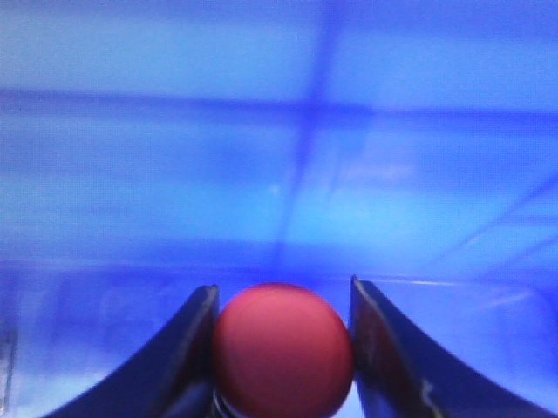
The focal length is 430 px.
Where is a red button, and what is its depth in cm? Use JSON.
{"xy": [283, 348], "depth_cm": 8.4}
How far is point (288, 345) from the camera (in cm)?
8.4
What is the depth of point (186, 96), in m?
0.074
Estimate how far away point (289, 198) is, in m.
0.112
